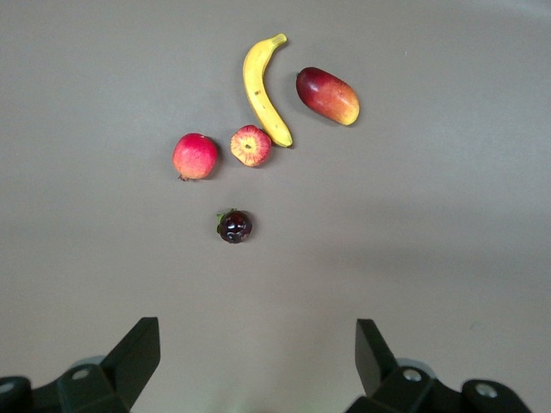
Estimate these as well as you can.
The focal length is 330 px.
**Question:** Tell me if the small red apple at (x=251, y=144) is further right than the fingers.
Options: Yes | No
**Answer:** No

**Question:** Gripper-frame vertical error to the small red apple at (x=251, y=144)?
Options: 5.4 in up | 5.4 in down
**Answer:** 5.4 in up

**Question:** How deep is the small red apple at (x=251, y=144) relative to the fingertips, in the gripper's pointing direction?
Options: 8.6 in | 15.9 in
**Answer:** 15.9 in

